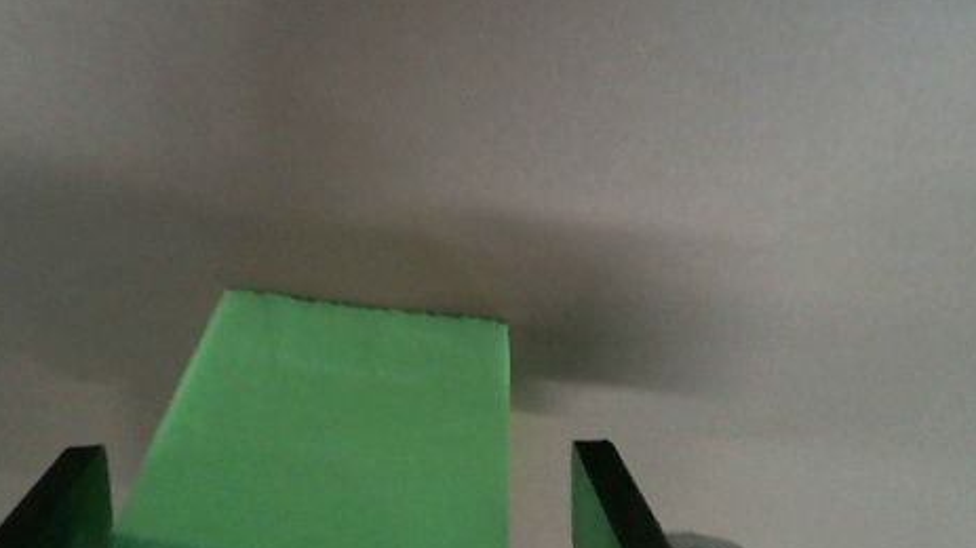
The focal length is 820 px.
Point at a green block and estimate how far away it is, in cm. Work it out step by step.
Location: (319, 504)
Edges: (140, 477), (506, 477)
Size in the image = 506 − 140 = 366 px
Physical size ≈ 6.0 cm
Depth = focal length × physical size ÷ size in the image = 820 × 6.0 ÷ 366 = 13.4 cm
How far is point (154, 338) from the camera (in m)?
0.18
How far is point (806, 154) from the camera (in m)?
0.14
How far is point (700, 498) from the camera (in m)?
0.18
